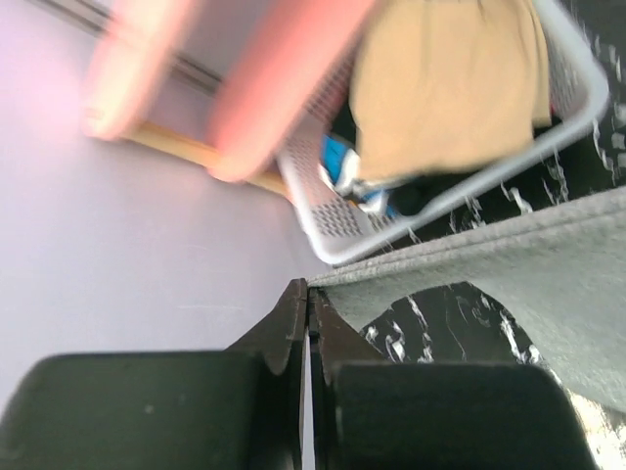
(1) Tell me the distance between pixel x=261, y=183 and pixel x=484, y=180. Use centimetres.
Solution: 34.5
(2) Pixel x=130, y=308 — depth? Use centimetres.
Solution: 40.5
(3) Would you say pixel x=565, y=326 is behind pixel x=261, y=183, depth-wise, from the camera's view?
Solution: nope
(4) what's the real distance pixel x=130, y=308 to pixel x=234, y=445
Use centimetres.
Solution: 42.4
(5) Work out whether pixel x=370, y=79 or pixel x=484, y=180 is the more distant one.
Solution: pixel x=370, y=79
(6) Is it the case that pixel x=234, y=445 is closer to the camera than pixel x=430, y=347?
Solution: yep
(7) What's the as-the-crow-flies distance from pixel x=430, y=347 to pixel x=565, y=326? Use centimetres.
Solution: 37.5
